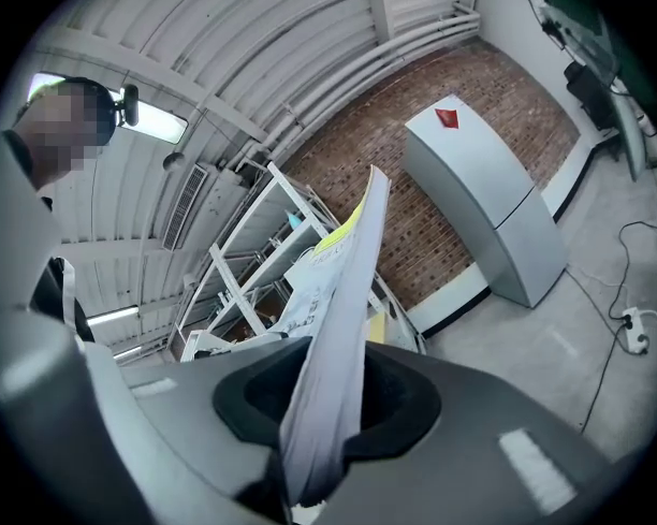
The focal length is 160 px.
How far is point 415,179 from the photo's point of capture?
1.196m

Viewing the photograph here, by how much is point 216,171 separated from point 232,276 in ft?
3.758

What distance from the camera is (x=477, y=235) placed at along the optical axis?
88.3cm

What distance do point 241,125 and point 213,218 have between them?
1.152 metres

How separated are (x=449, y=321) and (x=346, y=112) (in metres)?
2.464

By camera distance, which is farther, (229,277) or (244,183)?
(244,183)

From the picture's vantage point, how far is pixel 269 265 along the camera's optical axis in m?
1.157

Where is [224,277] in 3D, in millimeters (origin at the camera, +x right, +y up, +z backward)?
(-958, -143, -1352)

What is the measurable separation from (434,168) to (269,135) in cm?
147.6

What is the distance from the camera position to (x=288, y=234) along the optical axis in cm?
179.0

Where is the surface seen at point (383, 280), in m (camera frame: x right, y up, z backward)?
(0.536, -0.179, -1.516)

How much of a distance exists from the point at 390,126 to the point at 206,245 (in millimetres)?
2802

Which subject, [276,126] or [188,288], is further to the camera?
[188,288]

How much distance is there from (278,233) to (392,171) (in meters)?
1.365

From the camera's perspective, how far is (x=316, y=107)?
4.067 ft

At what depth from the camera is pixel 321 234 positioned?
3.189ft

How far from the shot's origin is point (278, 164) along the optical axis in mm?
1727

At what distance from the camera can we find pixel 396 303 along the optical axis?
1390mm

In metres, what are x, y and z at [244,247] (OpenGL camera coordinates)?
(-0.878, 0.153, -1.574)

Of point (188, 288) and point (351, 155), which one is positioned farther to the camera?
point (188, 288)

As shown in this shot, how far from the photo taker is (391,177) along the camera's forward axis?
4.494ft
